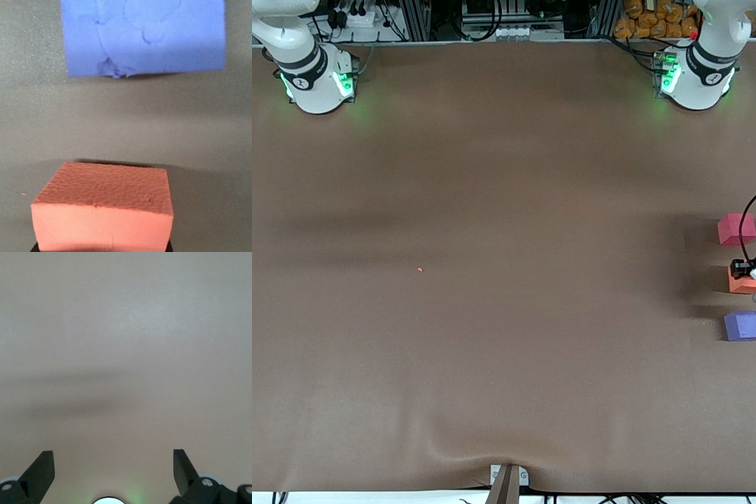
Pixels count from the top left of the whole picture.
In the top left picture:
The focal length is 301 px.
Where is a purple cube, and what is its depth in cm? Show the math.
Pixel: (141, 12)
Edges: (61, 15), (225, 15)
Size in pixels = 225 - 61 = 164 px
Real size ≈ 6.0 cm
Depth = focal length · real size / size in pixels = 301 · 6.0 / 164 = 11.0 cm
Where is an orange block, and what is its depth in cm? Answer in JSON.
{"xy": [104, 205], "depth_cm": 12.2}
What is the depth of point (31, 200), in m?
0.197
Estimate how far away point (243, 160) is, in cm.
18.1
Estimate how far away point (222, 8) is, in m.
0.108
